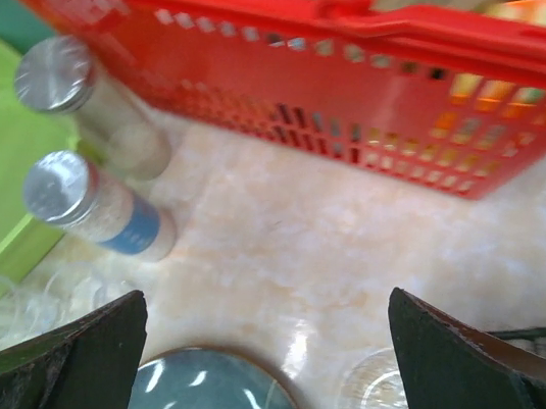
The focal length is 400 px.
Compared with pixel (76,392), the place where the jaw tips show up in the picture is higher.
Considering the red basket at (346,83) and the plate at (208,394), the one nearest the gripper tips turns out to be the red basket.
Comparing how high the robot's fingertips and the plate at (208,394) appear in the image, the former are higher.
